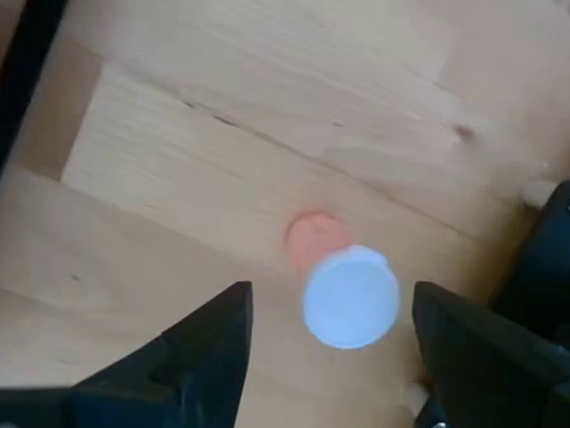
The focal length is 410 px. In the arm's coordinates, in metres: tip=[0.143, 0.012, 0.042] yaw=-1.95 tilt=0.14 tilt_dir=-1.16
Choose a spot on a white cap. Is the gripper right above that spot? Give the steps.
White cap: at (352, 286)
Going straight down, the gripper lands at: (343, 294)
Gap right in the image ≈ 0.002 m
Gap up in the image ≈ 0.002 m
Image right, in the arm's axes = (cos(yaw), sin(yaw)) = (cos(-1.95), sin(-1.95)) = (-0.370, -0.929)
Image up, in the arm's axes = (-sin(yaw), cos(yaw)) = (0.929, -0.370)
Move = gap right · image right + gap up · image up = 0.002 · (-0.370, -0.929) + 0.002 · (0.929, -0.370) = (0.001, -0.003) m
New position = tip + move = (0.143, 0.012) + (0.001, -0.003) = (0.144, 0.009) m
Length of the move = √(0.001² + (-0.003)²) = 0.003 m
Lined up (within 0.02 m)? 0.003 < 0.02, so yes
